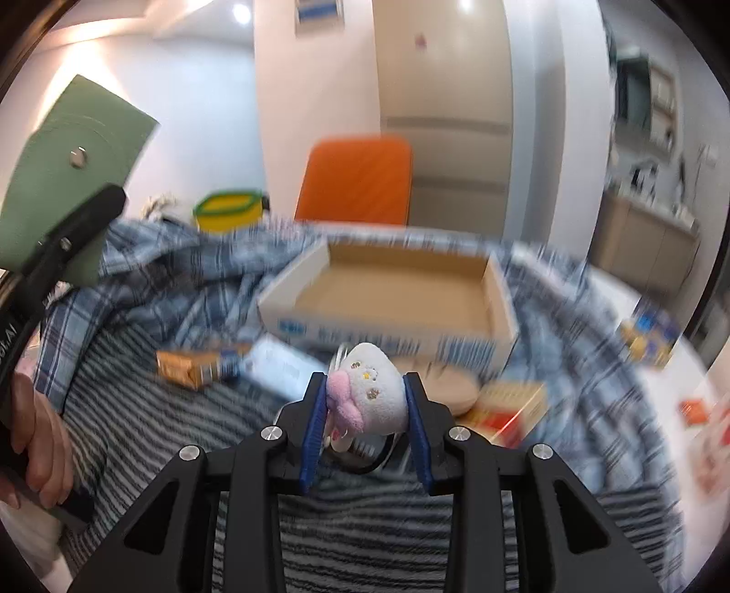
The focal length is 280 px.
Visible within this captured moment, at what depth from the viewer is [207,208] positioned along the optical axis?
50.4 cm

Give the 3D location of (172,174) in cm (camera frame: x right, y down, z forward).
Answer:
(-187.6, -130.6, 203.0)

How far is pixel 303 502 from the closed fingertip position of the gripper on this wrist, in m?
0.087

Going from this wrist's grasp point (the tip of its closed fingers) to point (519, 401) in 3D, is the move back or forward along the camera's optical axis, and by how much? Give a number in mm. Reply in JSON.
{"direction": "forward", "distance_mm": 29}

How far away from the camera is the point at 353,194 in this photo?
0.717m

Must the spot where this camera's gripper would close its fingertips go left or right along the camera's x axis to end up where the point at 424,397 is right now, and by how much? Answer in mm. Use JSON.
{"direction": "right", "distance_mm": 21}

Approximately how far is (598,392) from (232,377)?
1.083 ft

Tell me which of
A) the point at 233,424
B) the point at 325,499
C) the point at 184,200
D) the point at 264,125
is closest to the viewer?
the point at 325,499

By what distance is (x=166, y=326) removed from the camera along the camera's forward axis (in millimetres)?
280

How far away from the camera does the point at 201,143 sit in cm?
217.8

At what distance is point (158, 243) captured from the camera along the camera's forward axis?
0.265 m

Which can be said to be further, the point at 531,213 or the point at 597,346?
the point at 531,213

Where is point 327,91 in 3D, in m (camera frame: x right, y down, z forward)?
(-0.218, -1.273, 1.283)

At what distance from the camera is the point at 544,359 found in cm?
24.4

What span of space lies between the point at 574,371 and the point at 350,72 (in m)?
1.733

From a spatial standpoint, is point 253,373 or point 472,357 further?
point 472,357

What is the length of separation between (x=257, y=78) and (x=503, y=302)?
2010 millimetres

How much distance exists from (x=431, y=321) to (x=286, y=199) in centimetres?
180.3

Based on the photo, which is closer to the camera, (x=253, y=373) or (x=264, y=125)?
(x=253, y=373)

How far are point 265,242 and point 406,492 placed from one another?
0.418m

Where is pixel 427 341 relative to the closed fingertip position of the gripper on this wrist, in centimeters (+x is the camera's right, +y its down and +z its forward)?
(5.2, -0.7, 10.6)

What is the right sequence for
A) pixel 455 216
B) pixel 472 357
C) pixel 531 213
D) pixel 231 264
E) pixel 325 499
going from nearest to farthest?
pixel 325 499 → pixel 472 357 → pixel 231 264 → pixel 455 216 → pixel 531 213

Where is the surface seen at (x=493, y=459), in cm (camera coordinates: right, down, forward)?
(3.5, 4.1, 6.2)

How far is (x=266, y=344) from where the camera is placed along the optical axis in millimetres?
225

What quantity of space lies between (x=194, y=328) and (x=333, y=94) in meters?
1.621

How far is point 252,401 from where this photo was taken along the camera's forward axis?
18.6 cm

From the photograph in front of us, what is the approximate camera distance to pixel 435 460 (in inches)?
2.71
